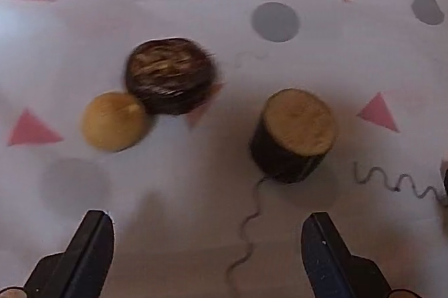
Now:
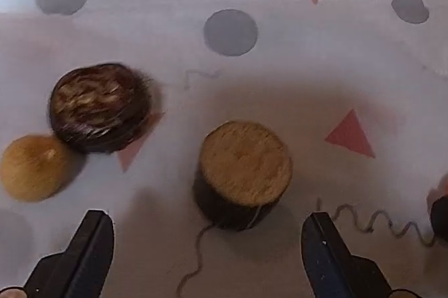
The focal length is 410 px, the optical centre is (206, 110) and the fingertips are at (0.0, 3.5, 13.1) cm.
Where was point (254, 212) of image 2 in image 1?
[306, 162]
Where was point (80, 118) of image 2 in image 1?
[156, 81]
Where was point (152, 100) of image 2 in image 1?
[215, 72]
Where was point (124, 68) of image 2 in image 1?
[190, 43]
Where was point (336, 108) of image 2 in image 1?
[367, 90]
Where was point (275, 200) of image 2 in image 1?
[324, 153]
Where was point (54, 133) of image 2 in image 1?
[130, 93]
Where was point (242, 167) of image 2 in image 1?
[297, 125]
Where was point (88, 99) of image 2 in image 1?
[163, 65]
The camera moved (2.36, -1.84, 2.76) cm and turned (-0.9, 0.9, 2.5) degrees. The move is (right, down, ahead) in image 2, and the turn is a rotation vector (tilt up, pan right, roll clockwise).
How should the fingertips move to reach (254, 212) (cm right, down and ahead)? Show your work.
Same point in image 1: (306, 162)
Lens distortion: small
Without the rotation = (306, 162) rotated by (0.9, -0.9, -2.5) degrees = (301, 151)
Shift in y = 151 - 212 = -61 px
Pixels from centre = 151 - 110 = 41 px
Depth = (focal length · move down - pixels from centre · move ahead) / shift = (410 · (-1.84) - 41 · 2.76) / (-61) = (-754.4 - 113.16) / (-61) = -867.56 / (-61) = 14.2 cm
Right of the camera = (x - centre x) · depth / focal length = (254 - 206) · 14.2 / 410 = 1.7 cm
Down from the camera = (y - centre y) · depth / focal length = (212 - 110) · 14.2 / 410 = 3.5 cm
From the fingertips = (right, down, depth) - fingertips = (1.7, 3.5, 14.2) - (0.0, 3.5, 13.1) = (1.7, 0.0, 1.1) cm
Between the fingers? maybe
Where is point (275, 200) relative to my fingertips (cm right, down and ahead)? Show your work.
Same point in image 1: (324, 153)
Lens distortion: small
Without the rotation = (324, 153) rotated by (0.9, -0.9, -2.5) degrees = (319, 141)
Shift in y = 141 - 200 = -59 px
Pixels from centre = 141 - 110 = 31 px
Depth = (focal length · move down - pixels from centre · move ahead) / shift = (410 · (-1.84) - 31 · 2.76) / (-59) = (-754.4 - 85.56) / (-59) = -839.96 / (-59) = 14.2 cm
Right of the camera = (x - centre x) · depth / focal length = (275 - 206) · 14.2 / 410 = 2.4 cm
Down from the camera = (y - centre y) · depth / focal length = (200 - 110) · 14.2 / 410 = 3.1 cm
From the fingertips = (right, down, depth) - fingertips = (2.4, 3.1, 14.2) - (0.0, 3.5, 13.1) = (2.4, -0.4, 1.1) cm
Between the fingers? maybe
